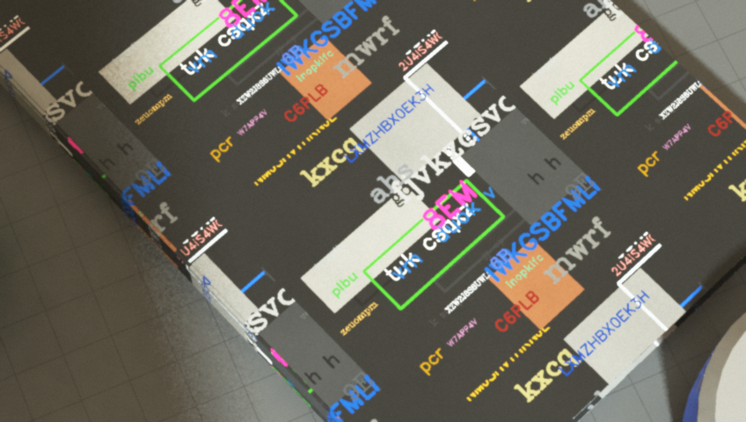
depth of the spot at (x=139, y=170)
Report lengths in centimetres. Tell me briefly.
56.2 cm.

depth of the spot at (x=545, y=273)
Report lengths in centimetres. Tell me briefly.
55.4 cm.

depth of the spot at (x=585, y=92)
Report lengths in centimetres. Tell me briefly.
57.4 cm.

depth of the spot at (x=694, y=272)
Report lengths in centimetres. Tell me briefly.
55.5 cm.

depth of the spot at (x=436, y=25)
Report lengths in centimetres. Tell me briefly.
58.1 cm.

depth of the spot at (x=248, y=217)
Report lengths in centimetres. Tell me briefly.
55.8 cm.

